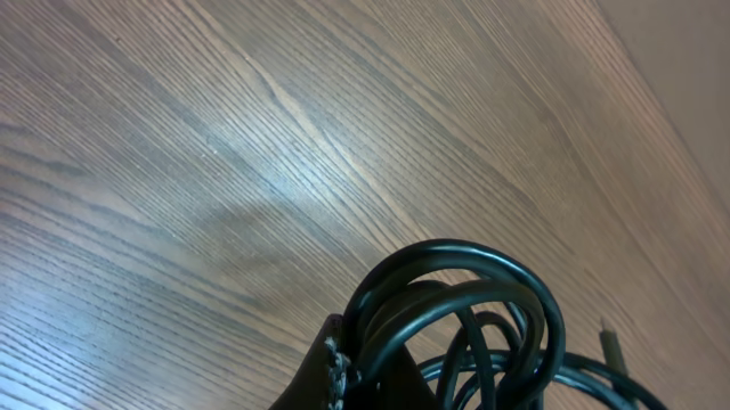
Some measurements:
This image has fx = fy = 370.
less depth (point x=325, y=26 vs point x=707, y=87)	point x=325, y=26
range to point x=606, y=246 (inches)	19.7
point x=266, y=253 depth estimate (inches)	13.6
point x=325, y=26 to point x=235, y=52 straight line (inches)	3.5
